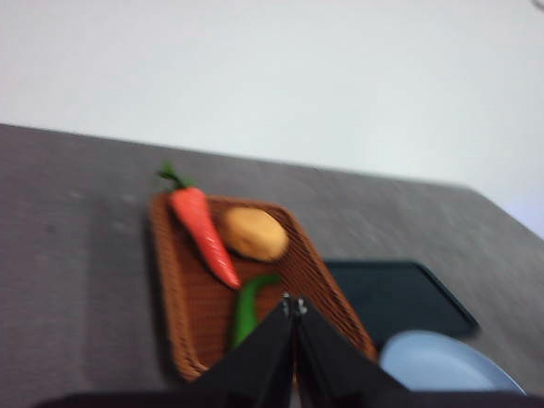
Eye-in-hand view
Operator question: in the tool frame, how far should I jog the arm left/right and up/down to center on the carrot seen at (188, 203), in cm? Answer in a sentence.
Aligning the claw with the carrot seen at (188, 203) in the gripper's own frame takes 12.6 centimeters to the left and 8.1 centimeters down.
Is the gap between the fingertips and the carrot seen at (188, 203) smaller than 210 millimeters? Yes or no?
no
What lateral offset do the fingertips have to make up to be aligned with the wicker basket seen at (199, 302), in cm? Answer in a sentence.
Lining my fingers up with the wicker basket seen at (199, 302) takes a sideways move of 10.4 centimeters to the left.
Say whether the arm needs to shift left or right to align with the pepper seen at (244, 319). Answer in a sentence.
The lateral correction needed for the pepper seen at (244, 319) is to the left.
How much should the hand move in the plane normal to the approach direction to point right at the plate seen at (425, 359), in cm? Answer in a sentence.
The in-plane displacement from the gripper axis to the plate seen at (425, 359) amounts to 16.0 centimeters to the right and 26.7 centimeters down.
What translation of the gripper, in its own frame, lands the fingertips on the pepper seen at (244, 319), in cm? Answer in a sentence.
The hand-frame displacement from the fingertips to the pepper seen at (244, 319) is 4.9 centimeters to the left, 16.5 centimeters down and 24.8 centimeters forward.
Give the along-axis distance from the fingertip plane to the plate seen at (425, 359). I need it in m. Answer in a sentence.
Depth-wise, along the approach, the plate seen at (425, 359) lies in front of the fingers by 0.316 meters.
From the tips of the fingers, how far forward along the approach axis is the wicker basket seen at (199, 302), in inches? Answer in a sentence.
Measured along the approach axis, the fingertips are short of the wicker basket seen at (199, 302) by 11.4 inches.
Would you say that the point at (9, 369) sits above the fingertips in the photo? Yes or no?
No.
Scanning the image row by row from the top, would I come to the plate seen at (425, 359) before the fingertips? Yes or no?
No.
